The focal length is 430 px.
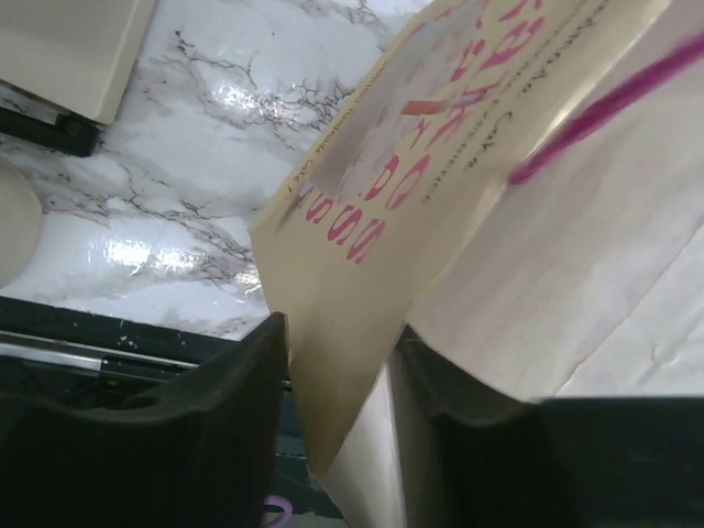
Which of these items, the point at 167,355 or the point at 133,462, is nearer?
the point at 133,462

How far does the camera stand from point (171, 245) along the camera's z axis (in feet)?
1.10

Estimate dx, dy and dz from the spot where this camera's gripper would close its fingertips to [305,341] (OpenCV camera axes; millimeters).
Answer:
(-12, 7, 7)

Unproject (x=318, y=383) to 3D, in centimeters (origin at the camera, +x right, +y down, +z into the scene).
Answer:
(-1.2, 3.7, 14.1)

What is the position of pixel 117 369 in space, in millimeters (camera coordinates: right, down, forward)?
(-195, 82, 350)

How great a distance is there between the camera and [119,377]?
34.8 cm

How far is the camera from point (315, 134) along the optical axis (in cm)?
33.6

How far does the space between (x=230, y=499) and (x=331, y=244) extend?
112 millimetres

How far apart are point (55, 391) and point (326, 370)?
306 millimetres

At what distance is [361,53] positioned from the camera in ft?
1.08

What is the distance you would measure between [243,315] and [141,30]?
218 millimetres

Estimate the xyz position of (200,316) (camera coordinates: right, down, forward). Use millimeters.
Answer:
(-127, 39, 353)

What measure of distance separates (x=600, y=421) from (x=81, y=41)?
1.128ft

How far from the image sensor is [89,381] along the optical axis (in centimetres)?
33.7

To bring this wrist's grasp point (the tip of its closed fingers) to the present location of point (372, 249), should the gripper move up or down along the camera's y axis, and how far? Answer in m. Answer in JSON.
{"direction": "up", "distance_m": 0.026}

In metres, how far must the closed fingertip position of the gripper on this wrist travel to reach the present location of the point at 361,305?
0.01

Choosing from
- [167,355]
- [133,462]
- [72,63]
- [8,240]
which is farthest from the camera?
[167,355]

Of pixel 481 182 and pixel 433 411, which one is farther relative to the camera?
pixel 481 182

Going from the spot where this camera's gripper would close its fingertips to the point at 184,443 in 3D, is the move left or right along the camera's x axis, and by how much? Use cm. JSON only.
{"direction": "left", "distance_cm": 1.7}

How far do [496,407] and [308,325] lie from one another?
0.10 meters

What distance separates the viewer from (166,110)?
12.37 inches

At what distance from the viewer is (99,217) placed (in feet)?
1.06

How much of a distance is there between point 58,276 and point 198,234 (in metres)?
0.11

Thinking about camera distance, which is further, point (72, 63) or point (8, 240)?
point (8, 240)

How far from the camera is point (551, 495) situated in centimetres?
3.3

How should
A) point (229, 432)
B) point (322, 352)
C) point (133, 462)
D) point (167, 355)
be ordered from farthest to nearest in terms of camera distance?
1. point (167, 355)
2. point (322, 352)
3. point (229, 432)
4. point (133, 462)

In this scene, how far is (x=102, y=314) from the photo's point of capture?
33.9 cm
